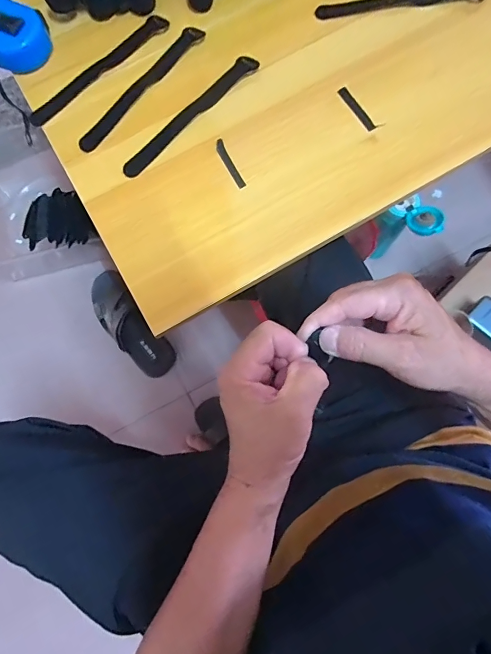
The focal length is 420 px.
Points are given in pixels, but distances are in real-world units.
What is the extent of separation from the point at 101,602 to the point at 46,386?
614mm

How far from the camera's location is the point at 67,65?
48.7cm

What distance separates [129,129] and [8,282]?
2.144ft

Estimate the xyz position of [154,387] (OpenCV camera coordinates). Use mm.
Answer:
(-199, 131, 911)

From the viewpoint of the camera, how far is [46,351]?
36.83 inches

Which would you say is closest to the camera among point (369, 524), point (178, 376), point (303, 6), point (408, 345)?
point (408, 345)

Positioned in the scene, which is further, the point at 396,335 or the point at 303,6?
the point at 303,6

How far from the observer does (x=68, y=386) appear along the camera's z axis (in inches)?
36.28

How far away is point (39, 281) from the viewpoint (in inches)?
37.53

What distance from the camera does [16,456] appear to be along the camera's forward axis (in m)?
0.416

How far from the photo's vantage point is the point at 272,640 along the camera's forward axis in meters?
0.296

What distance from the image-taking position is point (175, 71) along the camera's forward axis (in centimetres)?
48.0

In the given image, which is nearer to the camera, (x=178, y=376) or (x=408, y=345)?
(x=408, y=345)

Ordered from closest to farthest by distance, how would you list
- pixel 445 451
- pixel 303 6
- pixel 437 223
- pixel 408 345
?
pixel 408 345
pixel 445 451
pixel 303 6
pixel 437 223

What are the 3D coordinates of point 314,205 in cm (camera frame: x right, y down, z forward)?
(7.6, -13.4, 46.1)

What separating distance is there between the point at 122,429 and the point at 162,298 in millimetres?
553

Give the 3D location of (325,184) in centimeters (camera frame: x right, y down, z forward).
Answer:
(8.8, -15.6, 45.9)

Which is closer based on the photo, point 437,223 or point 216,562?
point 216,562

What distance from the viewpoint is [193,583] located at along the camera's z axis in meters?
0.300

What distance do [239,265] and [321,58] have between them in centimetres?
25.9

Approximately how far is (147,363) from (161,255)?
1.680 ft

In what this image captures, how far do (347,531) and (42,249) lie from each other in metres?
0.912

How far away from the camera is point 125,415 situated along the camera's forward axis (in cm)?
89.4
